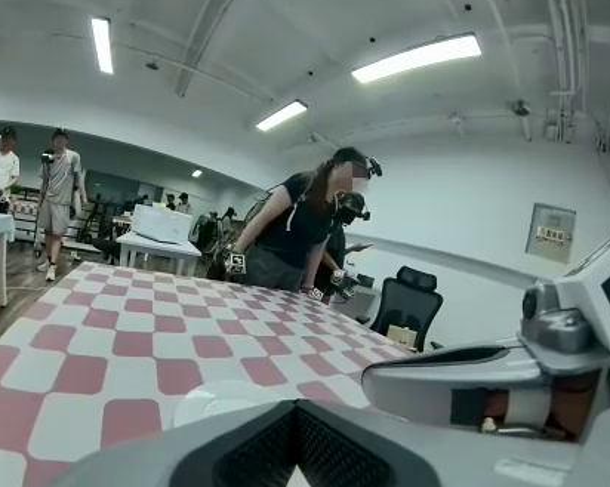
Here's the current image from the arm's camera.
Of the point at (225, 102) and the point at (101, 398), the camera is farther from the point at (225, 102).
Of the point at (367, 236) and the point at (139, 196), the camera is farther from the point at (139, 196).
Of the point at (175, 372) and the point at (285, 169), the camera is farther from the point at (285, 169).
